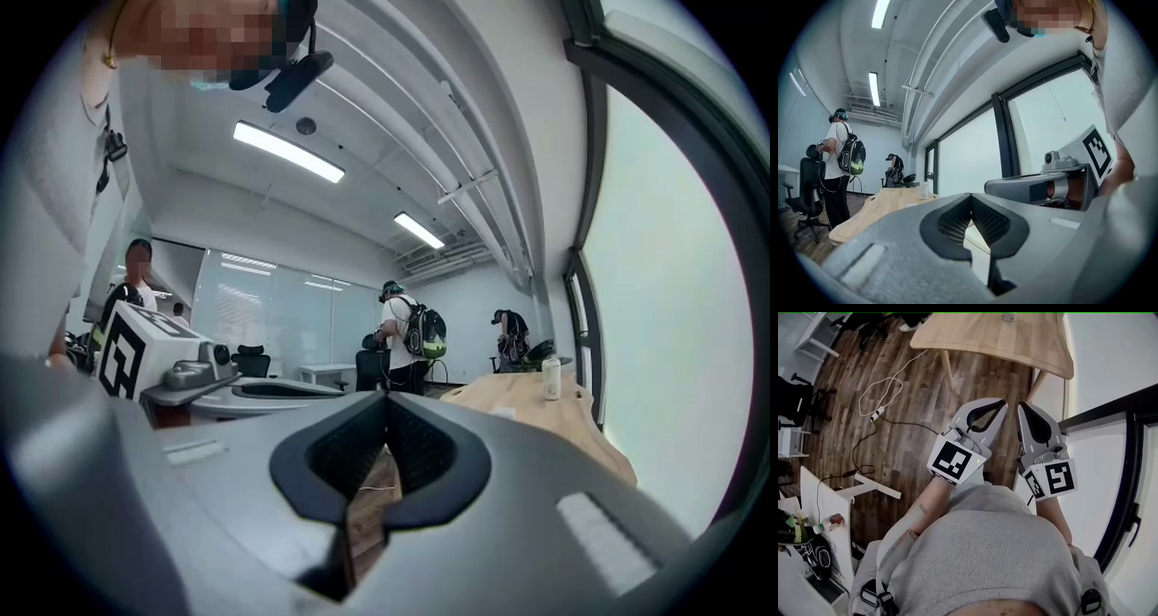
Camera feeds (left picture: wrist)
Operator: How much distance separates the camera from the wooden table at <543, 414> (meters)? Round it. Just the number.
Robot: 0.51
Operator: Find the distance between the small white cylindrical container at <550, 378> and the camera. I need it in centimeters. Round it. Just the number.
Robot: 63
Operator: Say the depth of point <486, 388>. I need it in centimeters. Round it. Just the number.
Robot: 104
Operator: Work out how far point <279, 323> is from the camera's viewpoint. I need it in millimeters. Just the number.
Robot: 2616
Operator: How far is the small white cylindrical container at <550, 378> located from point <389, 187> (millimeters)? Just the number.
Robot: 3005
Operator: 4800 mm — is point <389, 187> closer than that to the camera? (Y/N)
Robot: Y
